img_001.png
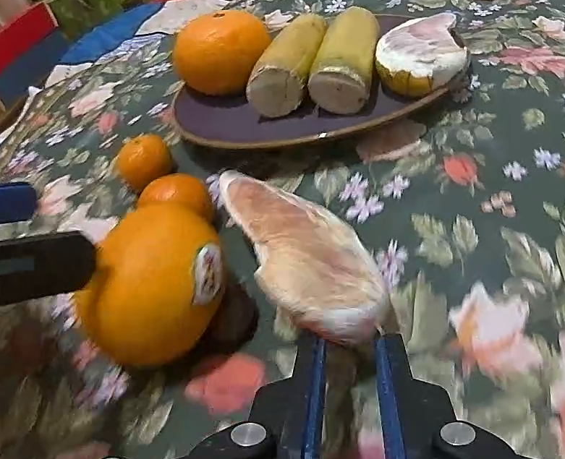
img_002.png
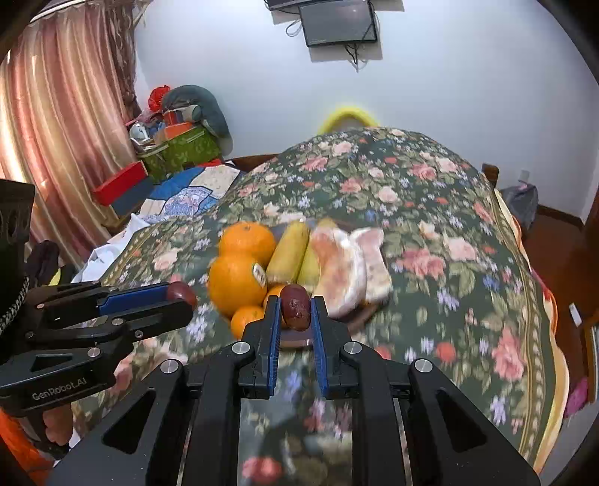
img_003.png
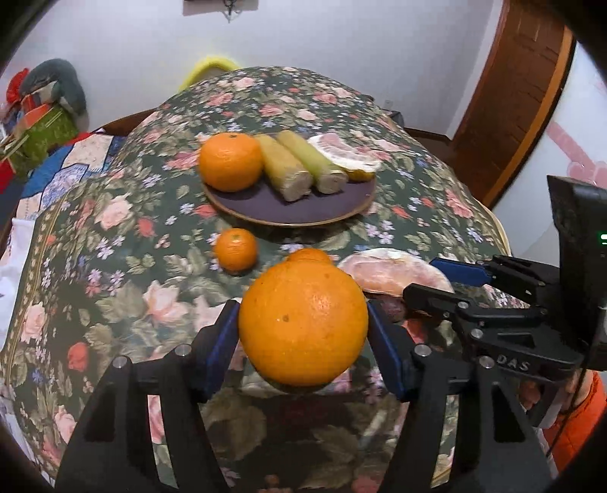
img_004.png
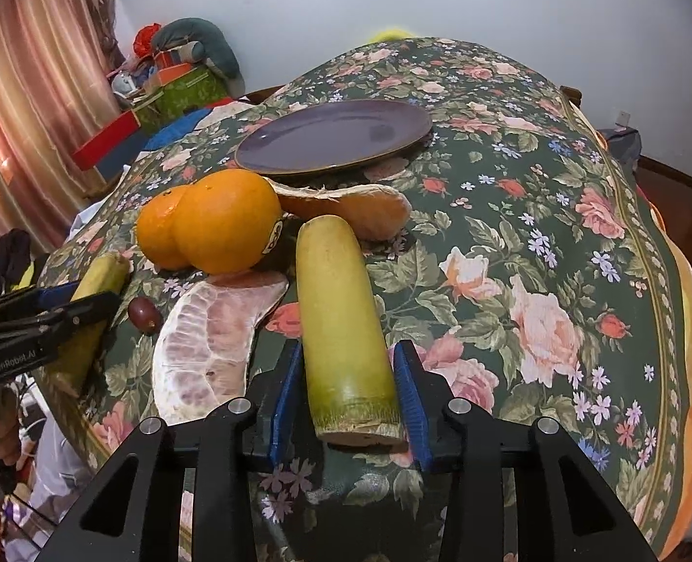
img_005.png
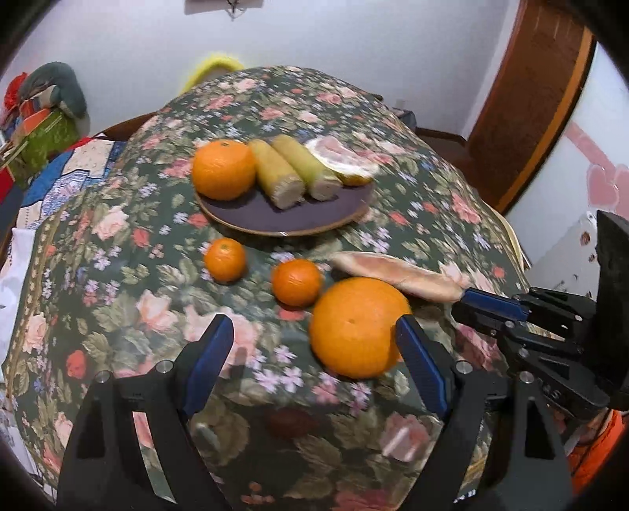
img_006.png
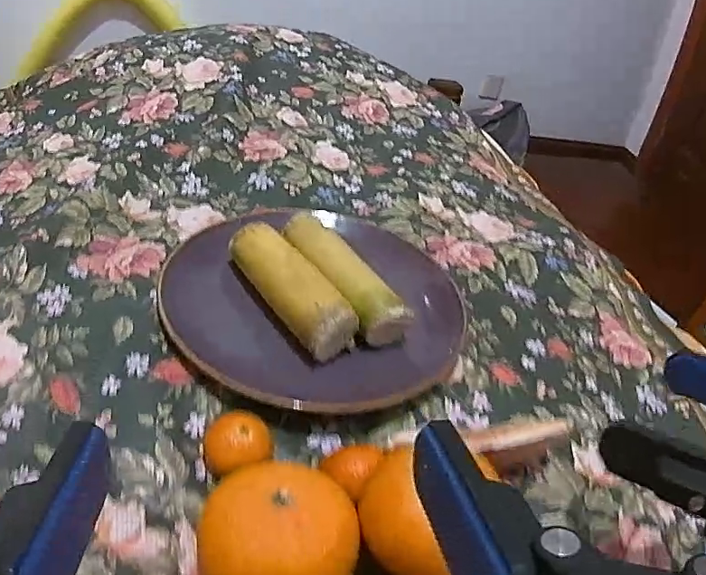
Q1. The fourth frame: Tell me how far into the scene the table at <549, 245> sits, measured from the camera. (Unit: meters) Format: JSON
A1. {"value_m": 0.161}

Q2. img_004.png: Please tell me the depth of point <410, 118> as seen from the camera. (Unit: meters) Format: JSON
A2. {"value_m": 0.267}

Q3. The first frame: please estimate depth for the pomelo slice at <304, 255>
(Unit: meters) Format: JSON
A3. {"value_m": 0.140}

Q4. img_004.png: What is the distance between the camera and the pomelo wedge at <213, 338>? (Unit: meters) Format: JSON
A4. {"value_m": 0.131}

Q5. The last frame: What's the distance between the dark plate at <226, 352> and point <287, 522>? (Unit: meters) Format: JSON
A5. {"value_m": 0.128}

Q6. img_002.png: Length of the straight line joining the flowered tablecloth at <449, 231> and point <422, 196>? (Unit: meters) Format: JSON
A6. {"value_m": 0.100}

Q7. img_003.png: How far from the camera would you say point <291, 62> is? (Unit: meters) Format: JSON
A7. {"value_m": 1.095}

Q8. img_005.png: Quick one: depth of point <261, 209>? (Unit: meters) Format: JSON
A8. {"value_m": 0.231}

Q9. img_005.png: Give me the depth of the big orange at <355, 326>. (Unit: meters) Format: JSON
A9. {"value_m": 0.126}

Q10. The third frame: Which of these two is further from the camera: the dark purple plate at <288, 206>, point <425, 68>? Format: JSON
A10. {"value": "point <425, 68>"}

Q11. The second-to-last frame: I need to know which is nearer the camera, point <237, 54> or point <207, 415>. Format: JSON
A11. {"value": "point <207, 415>"}

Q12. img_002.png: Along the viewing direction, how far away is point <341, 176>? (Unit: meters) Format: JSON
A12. {"value_m": 0.428}

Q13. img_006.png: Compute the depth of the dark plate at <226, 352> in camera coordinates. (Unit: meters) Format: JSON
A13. {"value_m": 0.300}

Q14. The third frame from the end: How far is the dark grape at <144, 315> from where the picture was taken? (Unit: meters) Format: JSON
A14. {"value_m": 0.153}

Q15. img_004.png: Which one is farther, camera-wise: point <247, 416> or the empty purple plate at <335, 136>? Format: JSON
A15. {"value": "empty purple plate at <335, 136>"}

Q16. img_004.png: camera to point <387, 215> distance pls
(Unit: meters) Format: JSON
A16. {"value_m": 0.151}

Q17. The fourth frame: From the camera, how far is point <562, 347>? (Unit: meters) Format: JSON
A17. {"value_m": 0.124}

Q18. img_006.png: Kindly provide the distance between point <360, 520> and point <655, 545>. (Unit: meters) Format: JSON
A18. {"value_m": 0.187}

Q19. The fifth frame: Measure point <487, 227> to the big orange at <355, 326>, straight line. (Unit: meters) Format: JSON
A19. {"value_m": 0.294}

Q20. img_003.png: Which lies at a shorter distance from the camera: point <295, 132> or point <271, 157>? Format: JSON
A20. {"value": "point <271, 157>"}

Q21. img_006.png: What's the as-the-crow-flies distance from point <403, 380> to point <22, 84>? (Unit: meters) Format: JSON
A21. {"value_m": 0.709}

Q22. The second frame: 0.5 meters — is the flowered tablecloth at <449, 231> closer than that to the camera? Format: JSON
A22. {"value": true}

